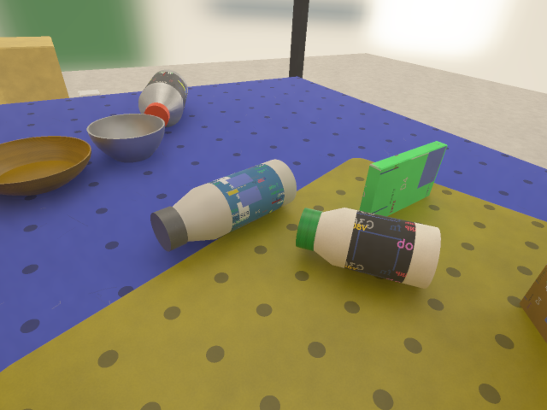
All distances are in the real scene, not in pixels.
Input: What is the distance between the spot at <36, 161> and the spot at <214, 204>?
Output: 241mm
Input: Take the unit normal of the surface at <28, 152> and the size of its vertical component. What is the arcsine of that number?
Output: 43°
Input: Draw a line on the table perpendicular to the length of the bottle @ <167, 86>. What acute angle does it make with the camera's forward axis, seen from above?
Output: 82°
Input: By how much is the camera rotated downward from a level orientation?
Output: 34°
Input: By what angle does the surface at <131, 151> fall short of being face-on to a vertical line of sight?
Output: 63°
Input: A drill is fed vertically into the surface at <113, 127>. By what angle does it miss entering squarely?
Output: 69°
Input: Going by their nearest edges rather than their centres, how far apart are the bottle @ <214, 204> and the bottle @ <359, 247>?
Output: 31mm
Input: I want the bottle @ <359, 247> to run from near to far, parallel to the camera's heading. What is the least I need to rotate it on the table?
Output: 73°
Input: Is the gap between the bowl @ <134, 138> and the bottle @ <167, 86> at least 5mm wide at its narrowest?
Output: yes
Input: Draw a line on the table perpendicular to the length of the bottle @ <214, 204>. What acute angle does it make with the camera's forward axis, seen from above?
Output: 43°
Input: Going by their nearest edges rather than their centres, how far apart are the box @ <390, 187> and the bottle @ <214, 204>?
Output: 56mm
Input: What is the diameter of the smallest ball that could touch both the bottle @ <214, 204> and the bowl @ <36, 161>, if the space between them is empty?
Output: 116mm
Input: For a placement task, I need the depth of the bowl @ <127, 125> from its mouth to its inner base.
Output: 29mm
